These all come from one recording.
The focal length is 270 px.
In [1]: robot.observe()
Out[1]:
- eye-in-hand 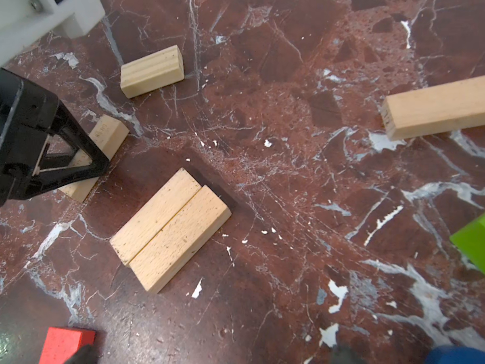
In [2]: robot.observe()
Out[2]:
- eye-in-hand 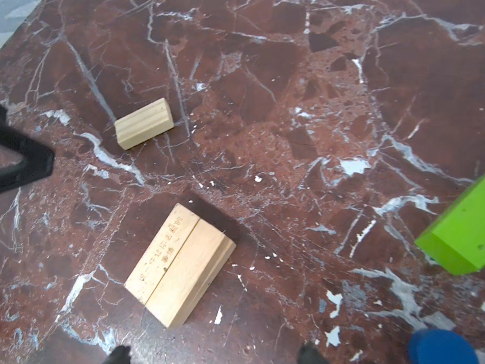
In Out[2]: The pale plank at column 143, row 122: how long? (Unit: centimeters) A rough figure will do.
It comes to about 6cm.

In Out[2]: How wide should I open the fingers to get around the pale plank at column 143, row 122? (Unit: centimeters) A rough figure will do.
It measures about 3cm.

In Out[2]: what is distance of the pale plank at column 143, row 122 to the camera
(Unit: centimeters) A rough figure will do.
Depth: 29cm.

